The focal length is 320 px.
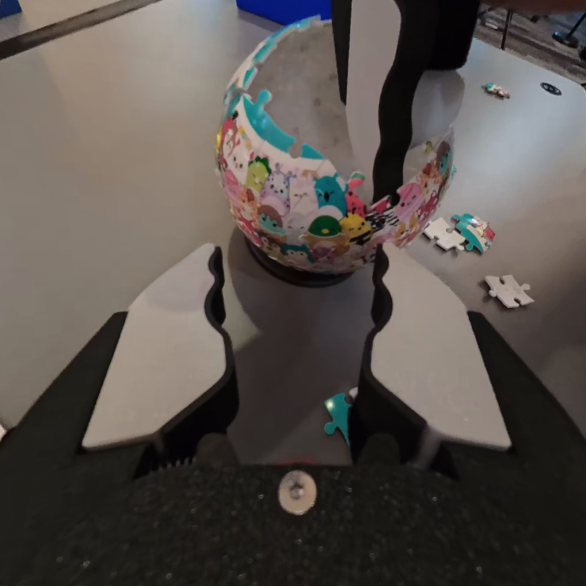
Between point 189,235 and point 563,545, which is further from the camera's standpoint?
point 189,235

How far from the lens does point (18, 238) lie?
0.197 meters

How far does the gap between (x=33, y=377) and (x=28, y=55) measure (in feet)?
0.972

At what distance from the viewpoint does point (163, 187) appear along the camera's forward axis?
23.6cm

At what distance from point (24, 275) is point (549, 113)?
61.2 cm

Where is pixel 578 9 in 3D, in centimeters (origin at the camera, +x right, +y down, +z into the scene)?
(9.6, -9.5, 9.8)

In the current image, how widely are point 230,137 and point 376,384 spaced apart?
121 millimetres

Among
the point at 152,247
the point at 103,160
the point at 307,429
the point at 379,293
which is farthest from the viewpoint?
the point at 103,160

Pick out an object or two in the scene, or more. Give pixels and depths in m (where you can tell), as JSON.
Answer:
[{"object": "partly built puzzle ball", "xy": [292, 201], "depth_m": 0.133}, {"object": "black stand", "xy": [304, 275]}, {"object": "grey table", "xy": [85, 155], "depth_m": 0.236}]

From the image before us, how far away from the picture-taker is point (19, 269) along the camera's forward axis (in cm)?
18.9

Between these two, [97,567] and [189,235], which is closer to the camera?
[97,567]

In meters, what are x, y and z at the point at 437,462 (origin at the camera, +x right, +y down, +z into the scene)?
(0.028, 0.033, 0.064)

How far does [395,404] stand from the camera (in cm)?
6.7

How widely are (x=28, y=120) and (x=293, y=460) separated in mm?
305

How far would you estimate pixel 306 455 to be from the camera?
17.1 cm

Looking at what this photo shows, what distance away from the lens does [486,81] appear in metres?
0.432

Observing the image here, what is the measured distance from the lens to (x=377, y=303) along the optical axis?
0.104 m

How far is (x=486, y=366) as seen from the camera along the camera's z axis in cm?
7.4
